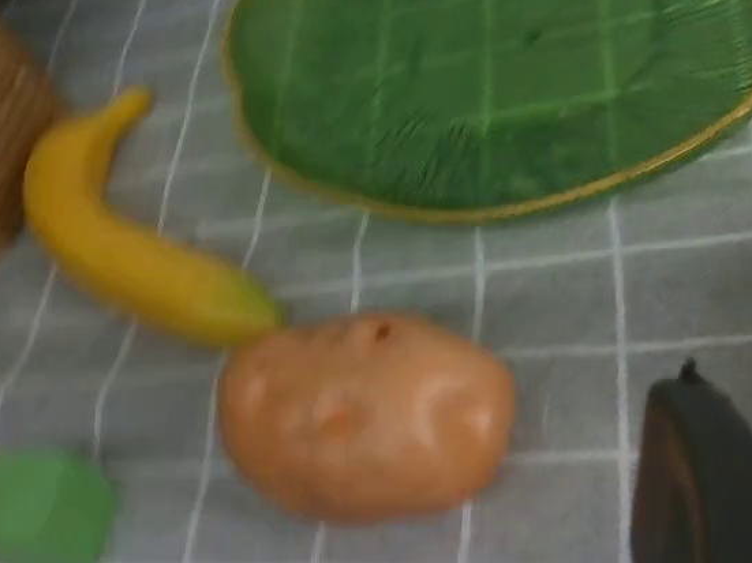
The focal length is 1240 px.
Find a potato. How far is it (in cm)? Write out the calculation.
Position in the image: (367, 400)
Edge pixels: (224, 444), (513, 391)
Apparent size = √((513 − 224)² + (444 − 391)²) = 294 px
Physical size ≈ 9.1 cm
Depth = focal length × physical size ÷ apparent size = 1240 × 9.1 ÷ 294 = 38.4 cm
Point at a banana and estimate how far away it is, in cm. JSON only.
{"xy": [160, 281], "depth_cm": 46.7}
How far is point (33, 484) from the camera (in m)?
0.43
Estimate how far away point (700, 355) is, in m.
0.39
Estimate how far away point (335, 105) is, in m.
0.53
